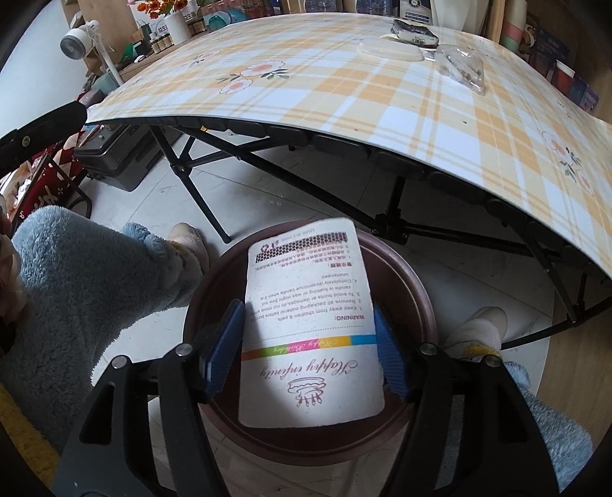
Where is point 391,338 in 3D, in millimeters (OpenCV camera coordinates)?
(33, 36, 82)

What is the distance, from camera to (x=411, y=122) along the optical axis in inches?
4.07

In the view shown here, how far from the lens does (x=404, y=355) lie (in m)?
0.072

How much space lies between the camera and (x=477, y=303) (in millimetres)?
505

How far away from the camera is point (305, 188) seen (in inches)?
10.90

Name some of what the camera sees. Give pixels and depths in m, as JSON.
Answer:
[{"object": "brown bin", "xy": [406, 283], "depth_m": 0.226}, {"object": "white printed card", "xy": [310, 337], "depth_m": 0.093}]

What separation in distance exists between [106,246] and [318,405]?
1.042ft

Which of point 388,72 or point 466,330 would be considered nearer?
point 388,72

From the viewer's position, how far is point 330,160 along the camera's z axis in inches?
31.11

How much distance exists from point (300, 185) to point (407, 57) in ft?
0.628

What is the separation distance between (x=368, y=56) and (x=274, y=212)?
569 millimetres

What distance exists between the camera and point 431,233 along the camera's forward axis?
0.859 ft

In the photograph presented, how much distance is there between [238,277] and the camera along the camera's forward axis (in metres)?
0.281

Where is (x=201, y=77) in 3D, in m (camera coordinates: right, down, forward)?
(-0.107, -0.172, 0.178)

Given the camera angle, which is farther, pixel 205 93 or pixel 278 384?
pixel 205 93

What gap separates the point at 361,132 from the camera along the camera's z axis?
0.331 feet

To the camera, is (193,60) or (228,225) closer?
(193,60)

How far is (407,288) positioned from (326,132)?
18.1 centimetres
